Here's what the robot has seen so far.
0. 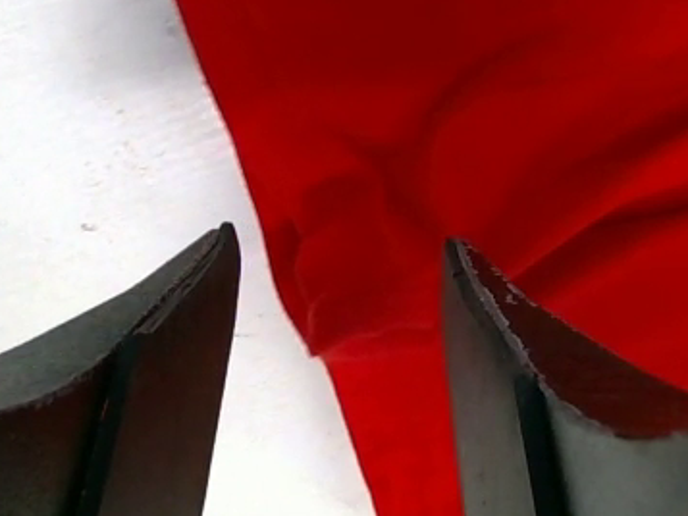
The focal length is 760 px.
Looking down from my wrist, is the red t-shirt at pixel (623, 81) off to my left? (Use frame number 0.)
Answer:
Nope.
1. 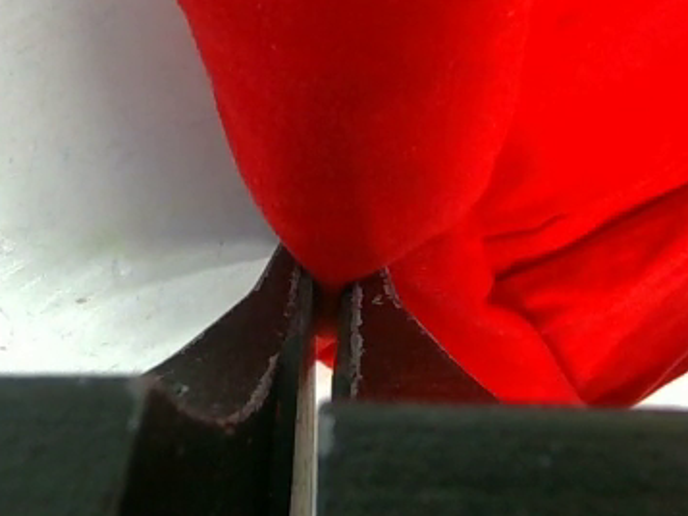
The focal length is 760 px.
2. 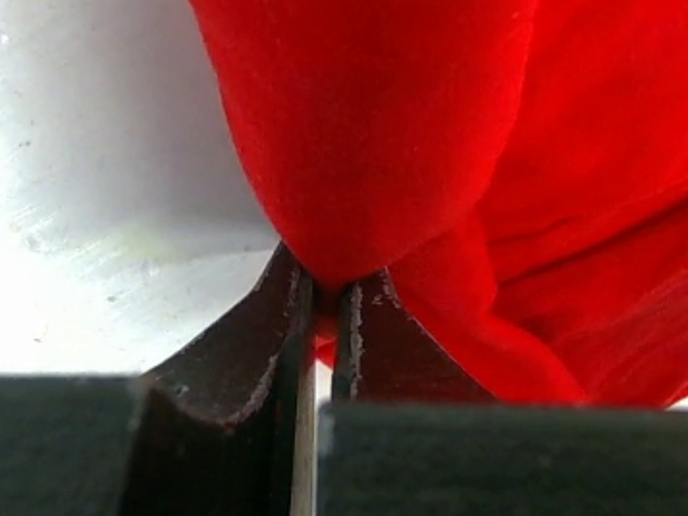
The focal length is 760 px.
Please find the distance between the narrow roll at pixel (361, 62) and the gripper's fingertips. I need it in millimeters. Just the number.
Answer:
53
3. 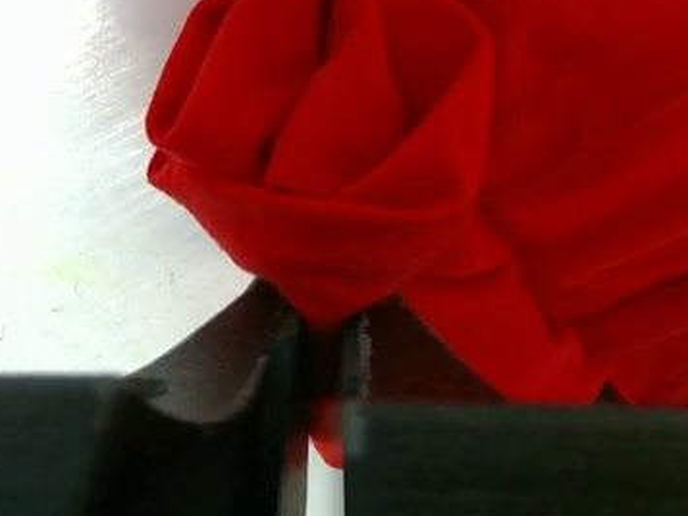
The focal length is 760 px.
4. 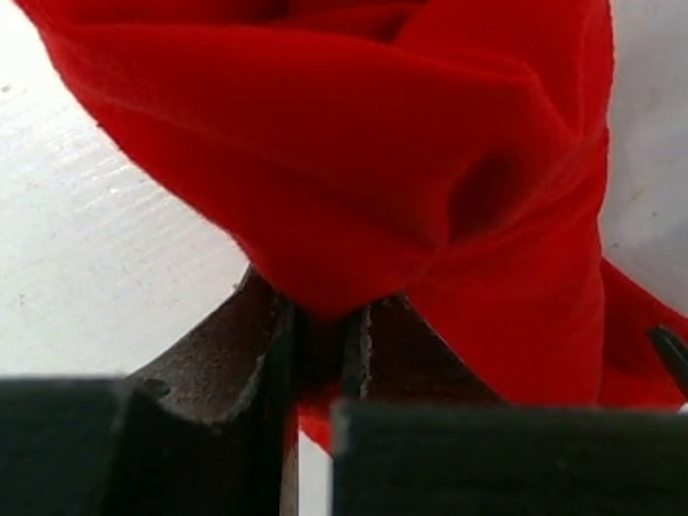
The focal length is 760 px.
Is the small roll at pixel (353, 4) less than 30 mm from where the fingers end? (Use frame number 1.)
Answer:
Nope.
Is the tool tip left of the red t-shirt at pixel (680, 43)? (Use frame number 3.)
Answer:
Yep.
